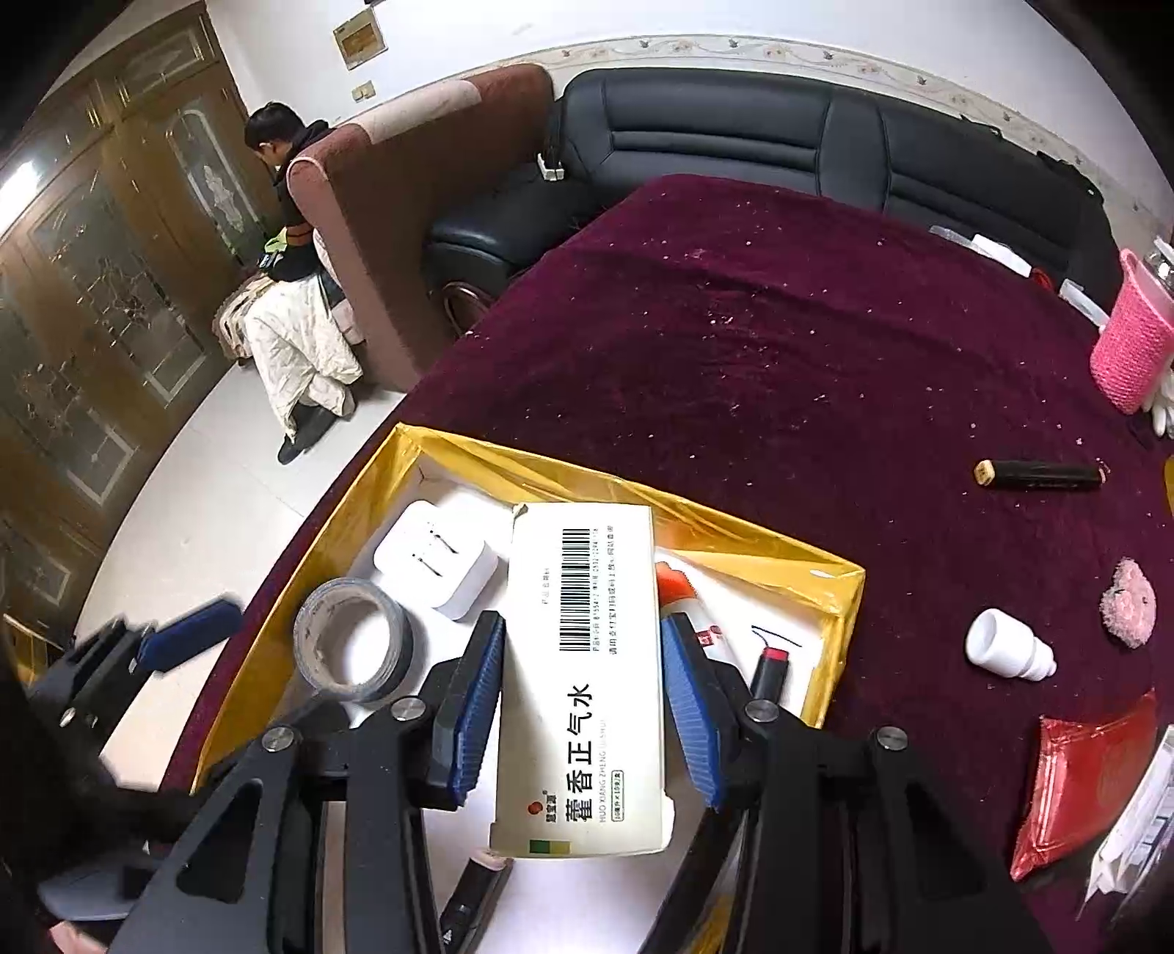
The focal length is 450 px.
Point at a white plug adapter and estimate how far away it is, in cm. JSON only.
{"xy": [437, 558], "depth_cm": 19.0}
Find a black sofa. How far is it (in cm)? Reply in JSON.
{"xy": [734, 140], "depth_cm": 86.4}
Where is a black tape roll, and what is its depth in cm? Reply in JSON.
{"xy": [353, 643], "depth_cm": 19.7}
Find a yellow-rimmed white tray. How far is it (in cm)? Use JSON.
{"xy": [837, 588], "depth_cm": 13.8}
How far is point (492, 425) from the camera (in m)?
0.258
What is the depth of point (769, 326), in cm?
26.8
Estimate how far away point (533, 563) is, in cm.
12.4
